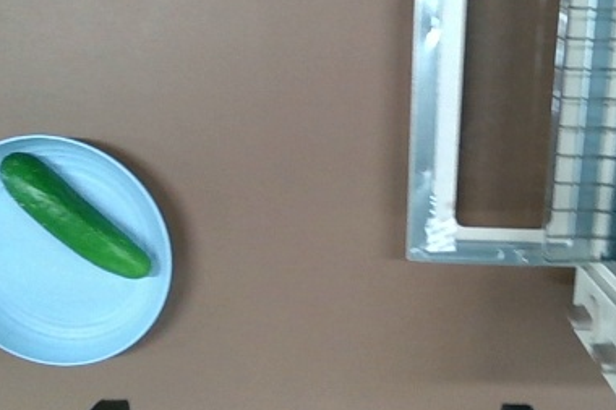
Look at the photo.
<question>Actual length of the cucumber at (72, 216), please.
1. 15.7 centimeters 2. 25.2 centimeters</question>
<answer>1</answer>
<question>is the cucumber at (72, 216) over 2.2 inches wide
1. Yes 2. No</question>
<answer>2</answer>
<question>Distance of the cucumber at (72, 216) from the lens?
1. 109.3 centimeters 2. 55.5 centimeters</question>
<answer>2</answer>
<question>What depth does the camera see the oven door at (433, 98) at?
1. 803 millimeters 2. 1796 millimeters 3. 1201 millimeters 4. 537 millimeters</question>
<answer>4</answer>
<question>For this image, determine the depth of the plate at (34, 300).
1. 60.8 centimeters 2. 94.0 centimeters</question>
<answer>1</answer>
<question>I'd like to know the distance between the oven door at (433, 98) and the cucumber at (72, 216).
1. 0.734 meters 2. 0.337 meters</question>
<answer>2</answer>
